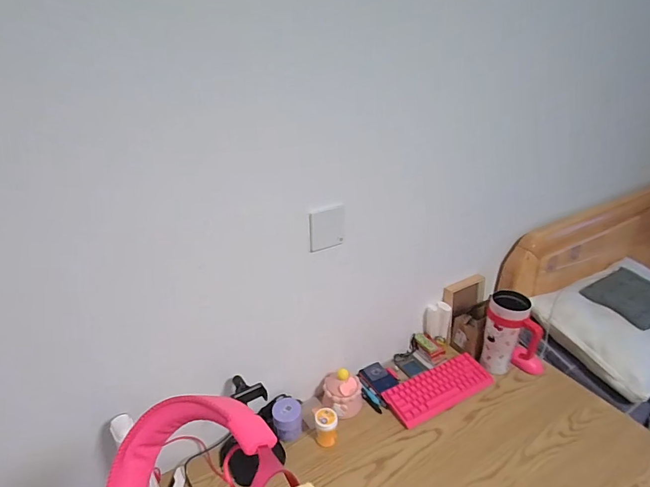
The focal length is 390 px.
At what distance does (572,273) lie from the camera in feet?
4.320

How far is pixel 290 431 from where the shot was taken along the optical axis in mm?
903

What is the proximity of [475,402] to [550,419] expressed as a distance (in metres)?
0.178

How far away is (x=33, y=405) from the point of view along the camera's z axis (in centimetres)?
98.7

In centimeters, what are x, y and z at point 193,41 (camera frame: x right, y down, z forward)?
(-33.9, -52.1, 101.9)

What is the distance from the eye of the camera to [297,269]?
3.662 feet

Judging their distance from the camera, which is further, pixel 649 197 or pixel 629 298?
pixel 649 197

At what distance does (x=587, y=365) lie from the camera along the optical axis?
1101 mm

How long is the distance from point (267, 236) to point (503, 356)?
2.397 ft

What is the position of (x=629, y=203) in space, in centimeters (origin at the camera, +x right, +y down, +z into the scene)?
(95.2, -12.5, 123.9)

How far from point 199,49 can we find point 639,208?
144.5 centimetres

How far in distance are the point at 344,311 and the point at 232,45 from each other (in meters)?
0.783

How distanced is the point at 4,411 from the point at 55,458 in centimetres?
17.3

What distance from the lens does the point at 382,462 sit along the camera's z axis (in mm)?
870

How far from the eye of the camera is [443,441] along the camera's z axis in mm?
904

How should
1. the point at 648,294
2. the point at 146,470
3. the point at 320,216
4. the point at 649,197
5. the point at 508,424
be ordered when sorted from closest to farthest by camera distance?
1. the point at 146,470
2. the point at 320,216
3. the point at 508,424
4. the point at 648,294
5. the point at 649,197

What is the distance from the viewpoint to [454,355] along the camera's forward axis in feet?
3.713

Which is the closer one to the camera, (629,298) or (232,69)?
(232,69)

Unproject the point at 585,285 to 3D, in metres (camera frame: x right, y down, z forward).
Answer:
(0.830, 0.135, 1.249)

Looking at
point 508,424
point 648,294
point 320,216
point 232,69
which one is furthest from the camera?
point 648,294

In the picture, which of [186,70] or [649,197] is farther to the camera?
[649,197]

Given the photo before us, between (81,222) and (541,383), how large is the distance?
1.319 meters

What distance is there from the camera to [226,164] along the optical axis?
1097mm
